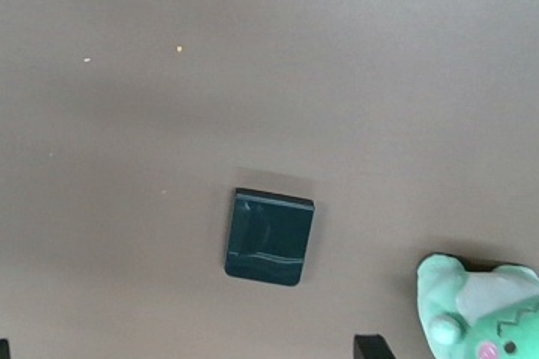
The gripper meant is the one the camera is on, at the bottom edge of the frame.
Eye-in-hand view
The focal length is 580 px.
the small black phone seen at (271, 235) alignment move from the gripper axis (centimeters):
5.9 right / 7.2 down
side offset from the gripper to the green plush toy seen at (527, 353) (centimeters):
21.0 right
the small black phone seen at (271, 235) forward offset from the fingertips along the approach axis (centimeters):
35.7
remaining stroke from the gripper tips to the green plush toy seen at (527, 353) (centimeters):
19.4
